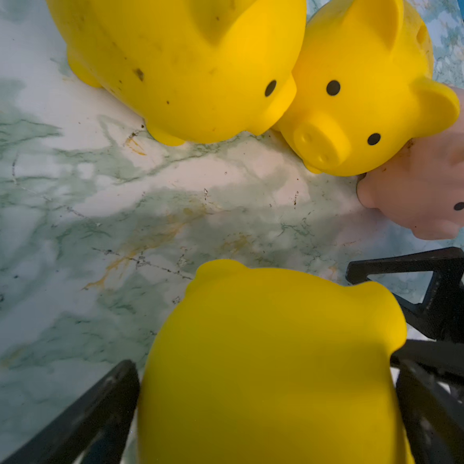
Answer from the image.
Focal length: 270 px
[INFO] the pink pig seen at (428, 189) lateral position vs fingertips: Right 123 mm
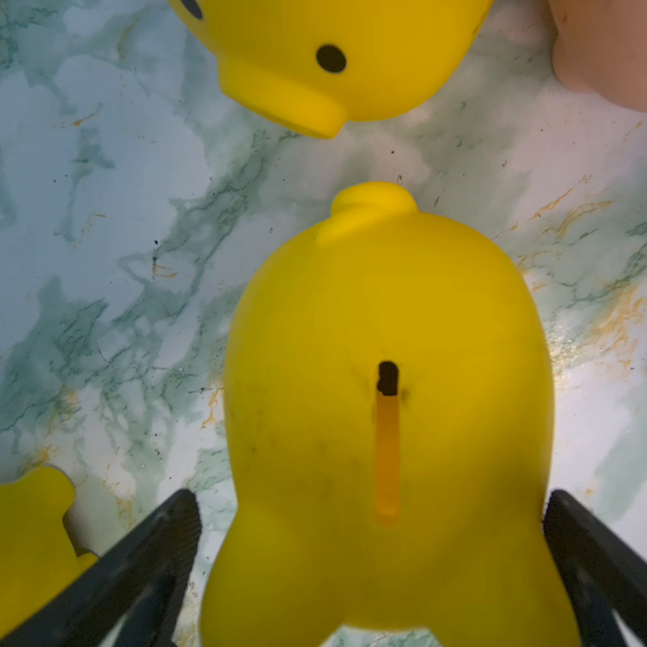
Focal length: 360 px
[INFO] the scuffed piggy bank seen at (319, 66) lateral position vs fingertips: Left 11 mm
